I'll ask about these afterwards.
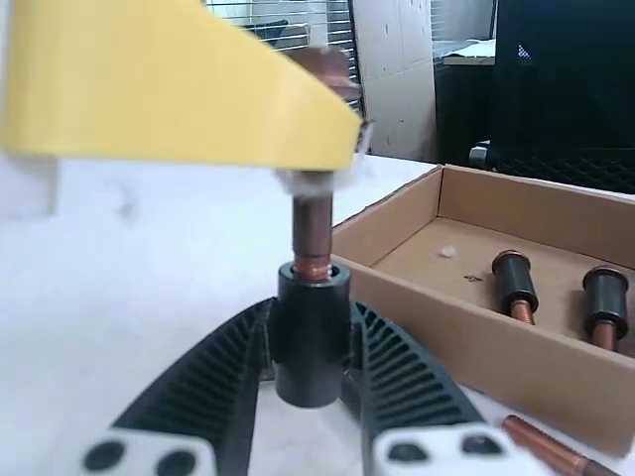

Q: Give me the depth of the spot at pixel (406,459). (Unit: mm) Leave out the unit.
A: 75
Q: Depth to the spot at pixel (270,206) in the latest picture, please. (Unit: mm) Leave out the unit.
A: 426
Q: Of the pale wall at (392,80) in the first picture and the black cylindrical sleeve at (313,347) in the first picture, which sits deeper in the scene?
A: pale wall
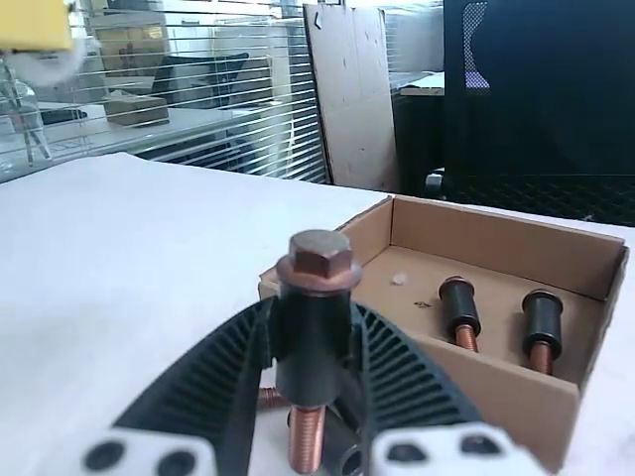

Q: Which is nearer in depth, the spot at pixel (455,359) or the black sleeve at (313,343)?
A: black sleeve at (313,343)
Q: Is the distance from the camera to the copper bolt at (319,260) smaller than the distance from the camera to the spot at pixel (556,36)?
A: yes
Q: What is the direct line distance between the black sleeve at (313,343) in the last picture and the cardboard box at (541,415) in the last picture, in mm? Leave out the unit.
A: 109
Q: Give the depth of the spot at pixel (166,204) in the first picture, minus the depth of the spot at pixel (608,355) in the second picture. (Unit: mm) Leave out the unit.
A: 203
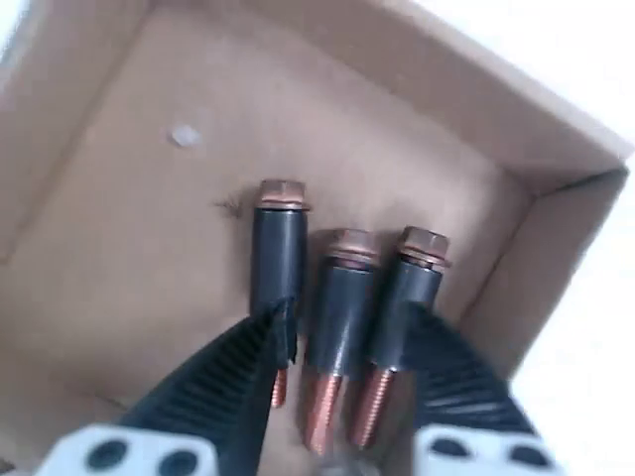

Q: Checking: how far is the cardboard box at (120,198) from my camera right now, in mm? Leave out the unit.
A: 166
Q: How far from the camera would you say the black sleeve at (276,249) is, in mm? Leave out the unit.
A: 152
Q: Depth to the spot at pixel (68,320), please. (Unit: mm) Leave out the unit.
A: 165
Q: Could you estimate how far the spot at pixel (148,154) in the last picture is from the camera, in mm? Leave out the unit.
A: 167
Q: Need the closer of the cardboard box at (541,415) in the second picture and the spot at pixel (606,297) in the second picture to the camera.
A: cardboard box at (541,415) in the second picture
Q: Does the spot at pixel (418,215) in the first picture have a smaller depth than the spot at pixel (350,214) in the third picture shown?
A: no
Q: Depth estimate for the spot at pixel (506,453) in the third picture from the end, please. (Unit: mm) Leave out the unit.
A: 76
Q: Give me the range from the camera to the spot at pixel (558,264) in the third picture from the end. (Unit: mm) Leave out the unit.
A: 297
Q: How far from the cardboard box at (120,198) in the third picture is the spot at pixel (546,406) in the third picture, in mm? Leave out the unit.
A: 178
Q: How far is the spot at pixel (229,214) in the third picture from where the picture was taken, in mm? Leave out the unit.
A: 170
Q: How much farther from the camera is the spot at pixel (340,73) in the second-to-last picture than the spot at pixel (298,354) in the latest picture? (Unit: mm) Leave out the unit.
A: 1373
